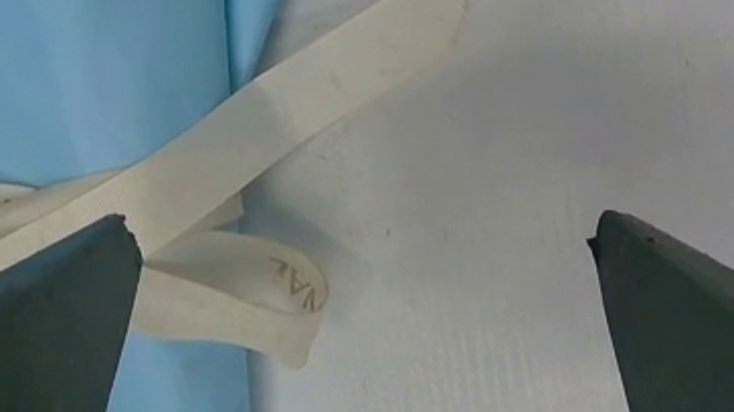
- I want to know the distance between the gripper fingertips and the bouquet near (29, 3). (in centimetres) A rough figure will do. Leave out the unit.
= 14
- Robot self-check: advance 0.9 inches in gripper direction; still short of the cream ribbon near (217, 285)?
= Yes
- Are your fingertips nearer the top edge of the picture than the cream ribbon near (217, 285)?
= Yes
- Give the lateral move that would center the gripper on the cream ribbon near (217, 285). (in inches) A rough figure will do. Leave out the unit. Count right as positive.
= -2
